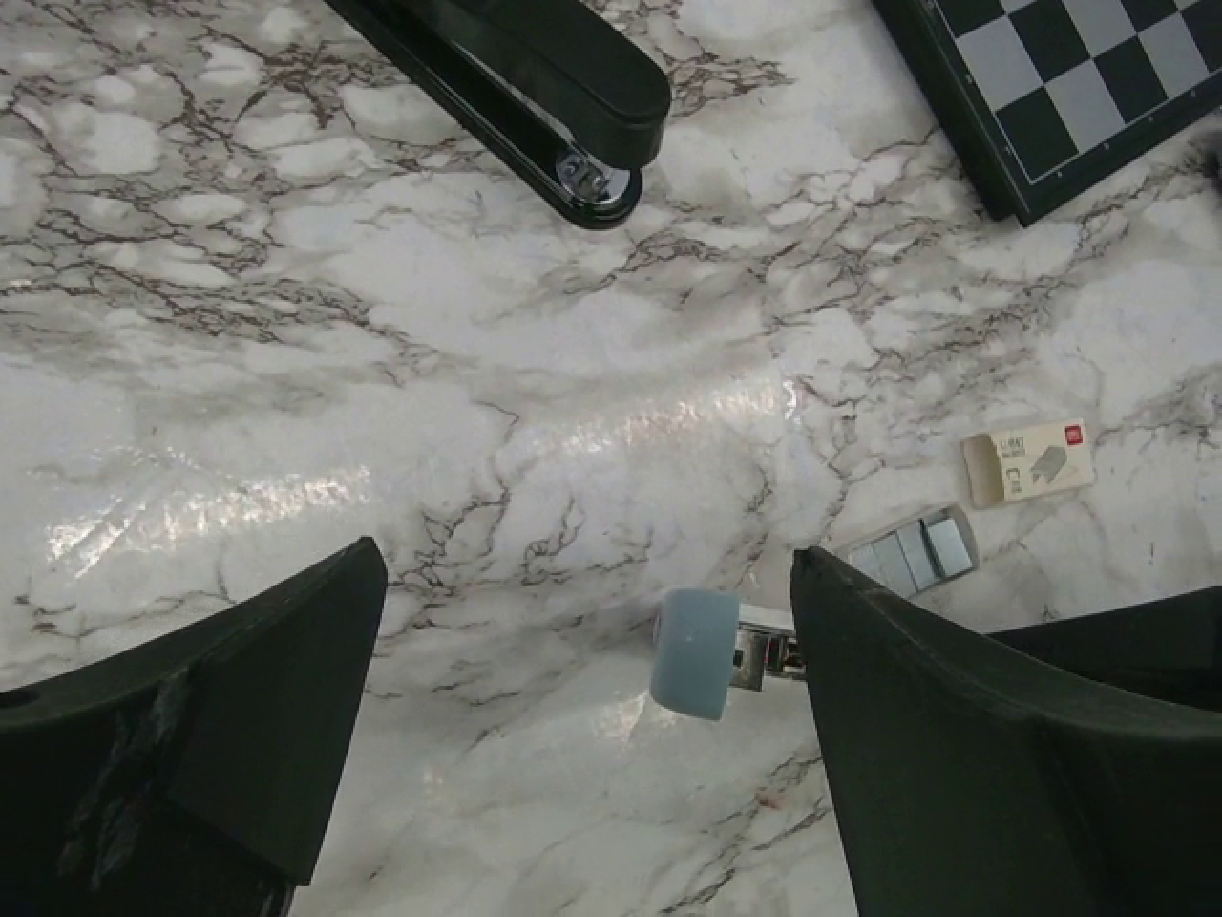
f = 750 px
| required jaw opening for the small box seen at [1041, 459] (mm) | 29 |
